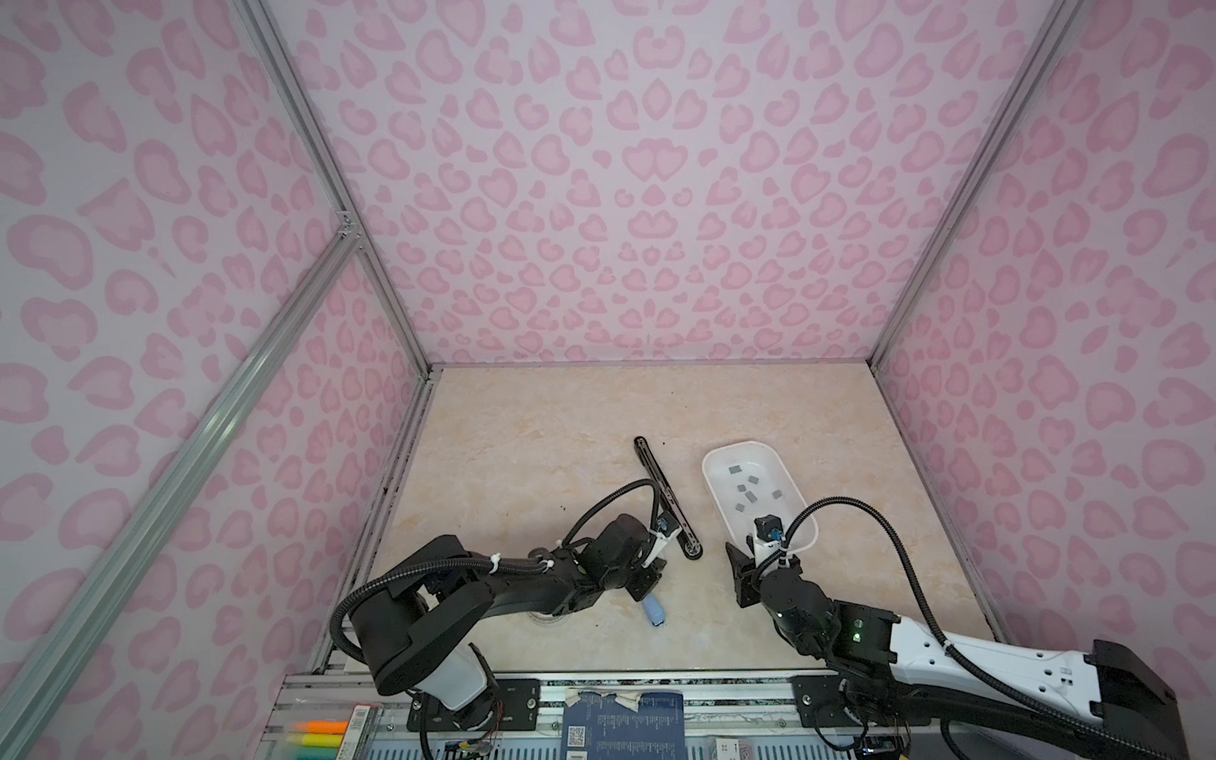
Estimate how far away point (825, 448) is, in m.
1.072
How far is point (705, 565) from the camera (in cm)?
89.2
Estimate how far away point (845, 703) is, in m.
0.732
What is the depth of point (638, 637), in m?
0.819
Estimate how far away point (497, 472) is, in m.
1.035
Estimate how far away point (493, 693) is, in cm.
66.6
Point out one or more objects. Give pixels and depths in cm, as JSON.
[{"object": "blue mini stapler", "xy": [655, 612], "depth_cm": 81.3}]
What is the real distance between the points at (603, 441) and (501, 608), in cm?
57.8
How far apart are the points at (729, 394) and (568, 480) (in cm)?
45.4
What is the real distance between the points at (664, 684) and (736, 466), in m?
0.446
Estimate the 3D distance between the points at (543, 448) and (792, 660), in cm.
63.7
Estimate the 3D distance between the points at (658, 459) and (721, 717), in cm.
47.9
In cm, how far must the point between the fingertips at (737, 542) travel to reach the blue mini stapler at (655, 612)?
18.5
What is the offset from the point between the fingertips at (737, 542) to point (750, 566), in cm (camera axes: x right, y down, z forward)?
-0.1, 1.2, -8.5
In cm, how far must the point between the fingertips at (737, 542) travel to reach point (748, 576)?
10.9
